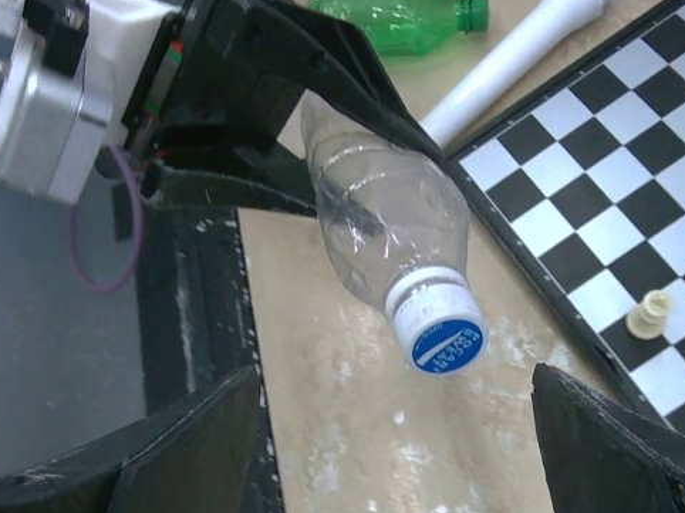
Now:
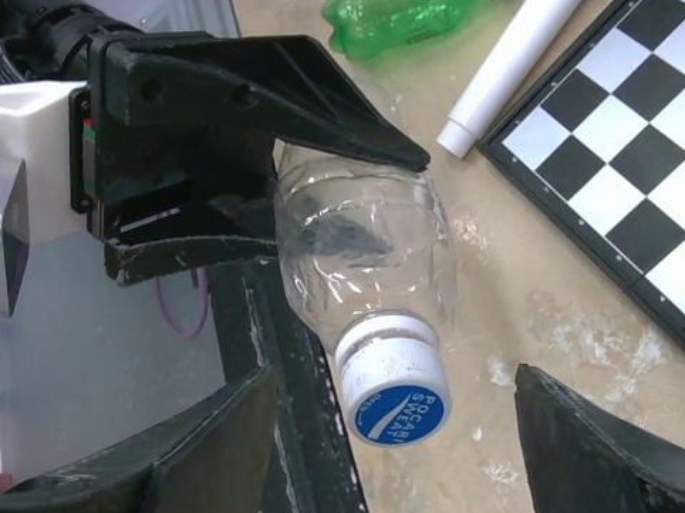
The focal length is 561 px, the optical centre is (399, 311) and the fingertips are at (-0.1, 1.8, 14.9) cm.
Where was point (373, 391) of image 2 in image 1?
[438, 320]
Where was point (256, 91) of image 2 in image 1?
[327, 60]
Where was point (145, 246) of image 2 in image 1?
[186, 173]
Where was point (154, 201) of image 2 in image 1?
[190, 135]
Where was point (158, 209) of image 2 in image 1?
[193, 143]
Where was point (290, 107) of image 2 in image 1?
[352, 81]
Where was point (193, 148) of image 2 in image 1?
[244, 96]
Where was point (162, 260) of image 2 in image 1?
[192, 191]
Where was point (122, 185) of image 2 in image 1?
[182, 111]
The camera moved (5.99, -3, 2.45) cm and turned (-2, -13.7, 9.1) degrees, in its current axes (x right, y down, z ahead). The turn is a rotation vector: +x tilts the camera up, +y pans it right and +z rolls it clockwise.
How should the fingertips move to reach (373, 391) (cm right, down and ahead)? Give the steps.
In image 1: (438, 320)
Lens distortion: small
Without the rotation = (438, 320) rotated by (2, 13.7, -9.1) degrees = (577, 283)
Parallax in x = 577 - 373 = 204 px
Pixels from centre = 577 - 399 = 178 px
Depth = (focal length · move right - pixels from centre · move ahead) / parallax = (561 · 5.99 - 178 · 2.45) / 204 = (3360.39 - 436.1) / 204 = 2924.29 / 204 = 14.3 cm
Right of the camera = (x - centre x) · depth / focal length = (373 - 399) · 14.3 / 561 = -0.7 cm
Down from the camera = (y - centre y) · depth / focal length = (391 - 311) · 14.3 / 561 = 2.0 cm
From the fingertips = (right, down, depth) - fingertips = (-0.7, 2.0, 14.3) - (-0.1, 1.8, 14.9) = (-0.6, 0.2, -0.6) cm
Between the fingers? yes
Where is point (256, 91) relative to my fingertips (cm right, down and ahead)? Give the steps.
In image 1: (327, 60)
Lens distortion: small
Without the rotation = (327, 60) rotated by (2, 13.7, -9.1) degrees = (420, 43)
Parallax in x = 420 - 256 = 164 px
Pixels from centre = 420 - 399 = 21 px
Depth = (focal length · move right - pixels from centre · move ahead) / parallax = (561 · 5.99 - 21 · 2.45) / 164 = (3360.39 - 51.45) / 164 = 3308.94 / 164 = 20.2 cm
Right of the camera = (x - centre x) · depth / focal length = (256 - 399) · 20.2 / 561 = -5.1 cm
Down from the camera = (y - centre y) · depth / focal length = (91 - 311) · 20.2 / 561 = -7.9 cm
From the fingertips = (right, down, depth) - fingertips = (-5.1, -7.9, 20.2) - (-0.1, 1.8, 14.9) = (-5.0, -9.7, 5.3) cm
Between the fingers? no
